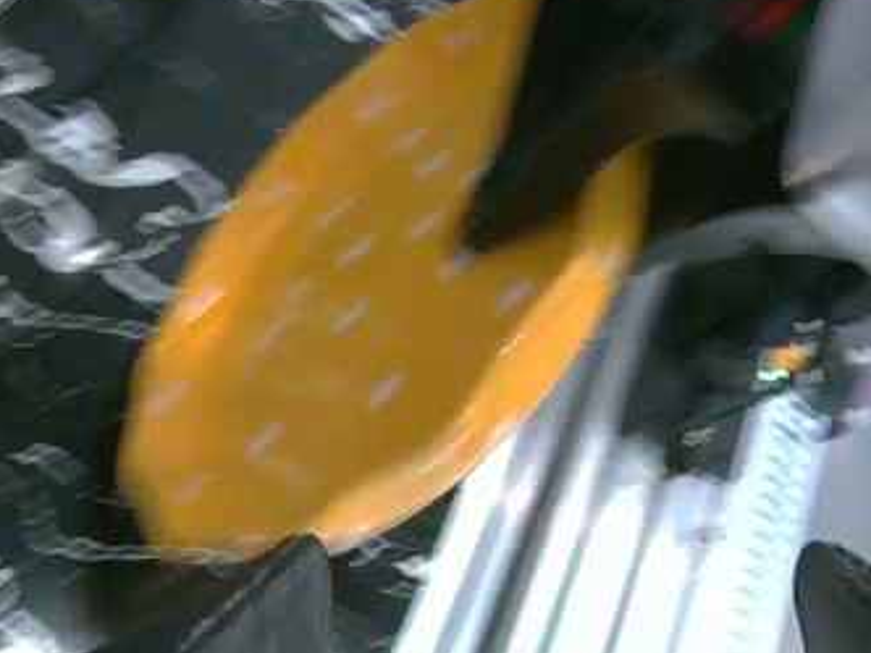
| the yellow plate seen at 337,363 along-axis offset from the fingertips | 11.9 centimeters |
| the yellow plate seen at 337,363 lateral side relative to the gripper | left |
